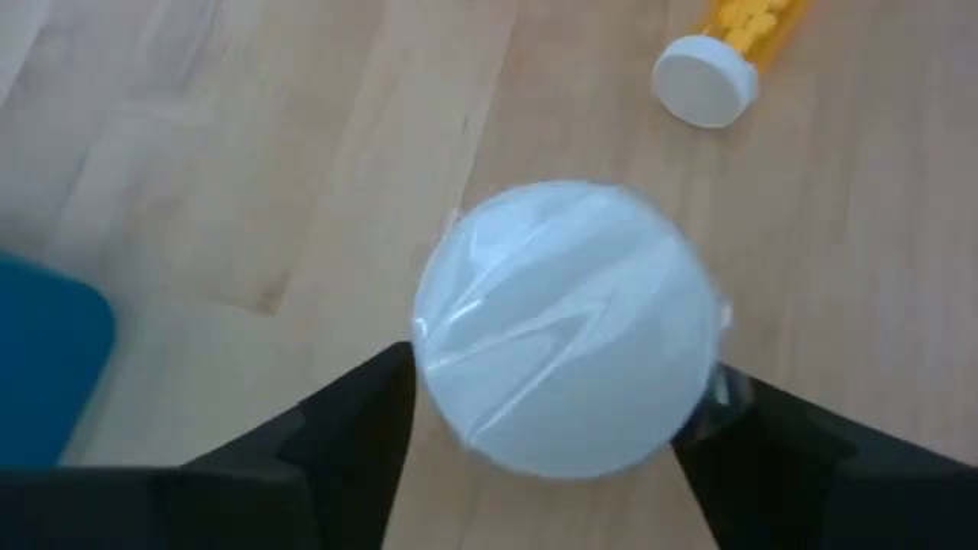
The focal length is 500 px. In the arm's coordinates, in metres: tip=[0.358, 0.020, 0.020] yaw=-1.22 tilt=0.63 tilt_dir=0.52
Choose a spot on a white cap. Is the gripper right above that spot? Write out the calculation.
White cap: at (566, 327)
Where the gripper would land: (538, 365)
Offset right in the image ≈ 0.006 m
Offset up in the image ≈ 0.001 m
Image right, in the arm's axes = (cos(yaw), sin(yaw)) = (cos(-1.22), sin(-1.22)) = (0.344, -0.939)
Image up, in the arm's axes = (-sin(yaw), cos(yaw)) = (0.939, 0.344)
Move = offset right × image right + offset up × image up = 0.006 × (0.344, -0.939) + 0.001 × (0.939, 0.344) = (0.003, -0.005) m
Target = tip + move = (0.358, 0.020) + (0.003, -0.005) = (0.361, 0.015) m
Distance to move = √(0.003² + (-0.005)²) = 0.006 m
Lined up (within 0.02 m)? 0.006 < 0.02, so yes
